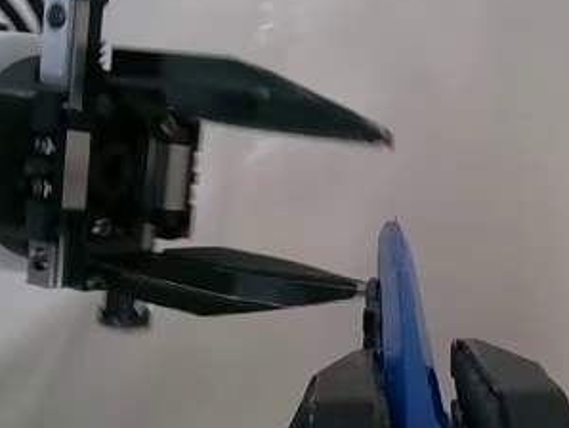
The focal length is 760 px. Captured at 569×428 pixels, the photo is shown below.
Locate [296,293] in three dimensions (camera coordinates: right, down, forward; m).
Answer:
(0.003, 0.021, 0.198)

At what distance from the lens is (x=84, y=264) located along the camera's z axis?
7.97 inches

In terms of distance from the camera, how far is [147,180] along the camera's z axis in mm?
214

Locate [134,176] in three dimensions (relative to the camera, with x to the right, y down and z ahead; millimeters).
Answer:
(-39, -9, 212)

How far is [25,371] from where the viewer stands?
0.335 meters

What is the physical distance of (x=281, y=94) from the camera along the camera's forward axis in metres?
0.195

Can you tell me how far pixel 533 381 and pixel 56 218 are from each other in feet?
0.477

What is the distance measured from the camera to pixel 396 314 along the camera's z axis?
101 millimetres

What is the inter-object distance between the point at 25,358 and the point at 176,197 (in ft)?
0.522

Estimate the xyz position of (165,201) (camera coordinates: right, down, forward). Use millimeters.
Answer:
(-32, -3, 217)

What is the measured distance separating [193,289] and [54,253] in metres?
0.035

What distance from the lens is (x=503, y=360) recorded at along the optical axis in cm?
8.3

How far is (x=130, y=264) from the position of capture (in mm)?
205

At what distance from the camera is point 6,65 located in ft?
0.683

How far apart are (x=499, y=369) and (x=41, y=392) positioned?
11.14 inches

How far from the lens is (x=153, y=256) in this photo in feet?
0.686
